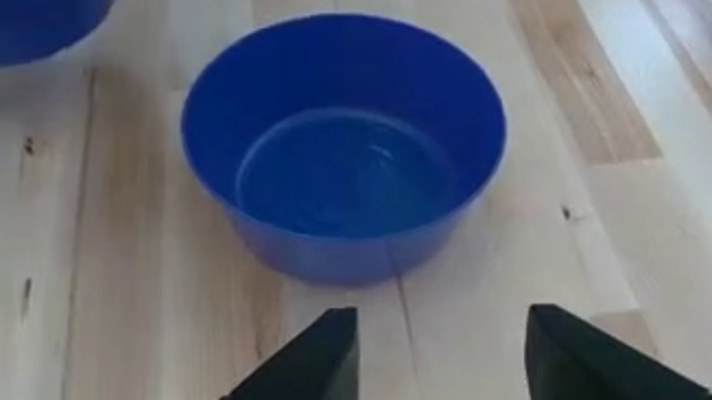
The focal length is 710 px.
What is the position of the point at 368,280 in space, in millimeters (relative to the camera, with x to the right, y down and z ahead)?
(5, 31, 267)

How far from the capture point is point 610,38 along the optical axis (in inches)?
14.50

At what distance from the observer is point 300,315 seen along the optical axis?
263mm

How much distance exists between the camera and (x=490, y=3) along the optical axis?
386 millimetres

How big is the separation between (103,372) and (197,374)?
33 mm

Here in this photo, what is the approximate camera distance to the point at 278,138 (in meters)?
0.312

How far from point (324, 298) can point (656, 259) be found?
133 mm

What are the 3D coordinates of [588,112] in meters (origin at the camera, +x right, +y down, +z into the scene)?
(0.111, -0.041, 0.332)

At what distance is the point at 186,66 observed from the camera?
0.349 meters

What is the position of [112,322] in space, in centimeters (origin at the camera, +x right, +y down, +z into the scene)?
(-8.9, 4.5, 26.3)

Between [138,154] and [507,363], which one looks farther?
[138,154]

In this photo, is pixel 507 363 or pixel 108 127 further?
pixel 108 127

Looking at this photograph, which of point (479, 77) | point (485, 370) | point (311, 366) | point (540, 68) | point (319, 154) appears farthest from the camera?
point (540, 68)

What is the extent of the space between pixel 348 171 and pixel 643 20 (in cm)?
19.4

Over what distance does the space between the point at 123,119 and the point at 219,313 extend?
114mm

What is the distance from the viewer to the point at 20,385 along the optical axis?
0.815 feet

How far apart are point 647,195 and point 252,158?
0.170 metres

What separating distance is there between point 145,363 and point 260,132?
109mm

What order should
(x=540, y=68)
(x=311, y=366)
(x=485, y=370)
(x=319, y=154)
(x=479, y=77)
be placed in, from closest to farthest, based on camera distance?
(x=311, y=366) → (x=485, y=370) → (x=479, y=77) → (x=319, y=154) → (x=540, y=68)

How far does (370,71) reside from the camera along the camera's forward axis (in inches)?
12.18

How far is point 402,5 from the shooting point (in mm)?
384

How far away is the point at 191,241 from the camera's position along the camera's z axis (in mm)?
284
